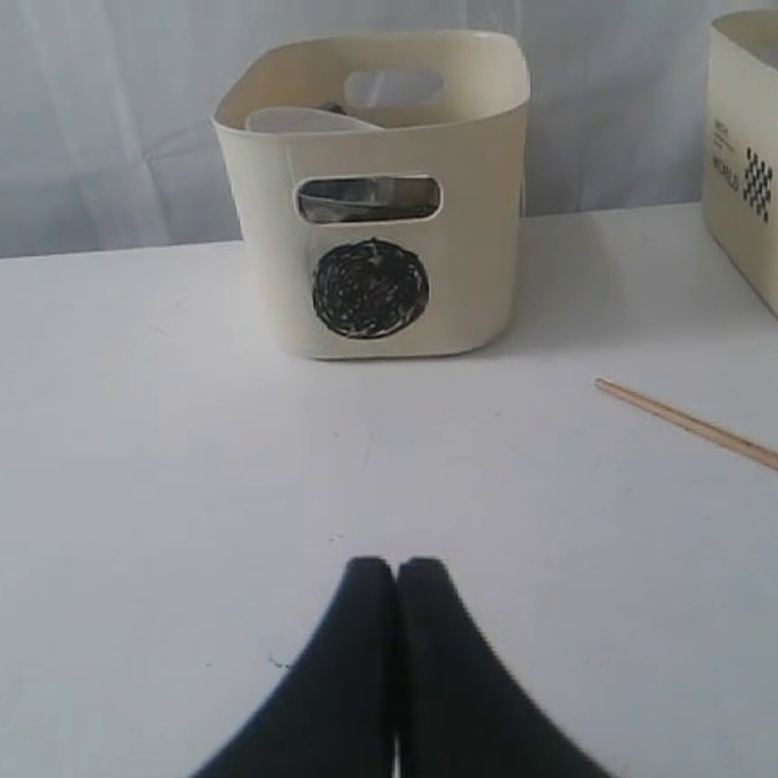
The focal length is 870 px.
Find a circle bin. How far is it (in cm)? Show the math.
Position in the image: (380, 230)
Edges: (236, 204), (521, 188)
Size in the image = sqrt((521 - 236)^2 + (204 - 188)^2) = 285 px
Real size: about 15.6 cm
Distance = focal length * real size / size in the image = 870 * 15.6 / 285 = 47.6 cm
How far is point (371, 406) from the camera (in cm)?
48.8
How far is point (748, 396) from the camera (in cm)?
46.7
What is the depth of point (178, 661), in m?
0.339
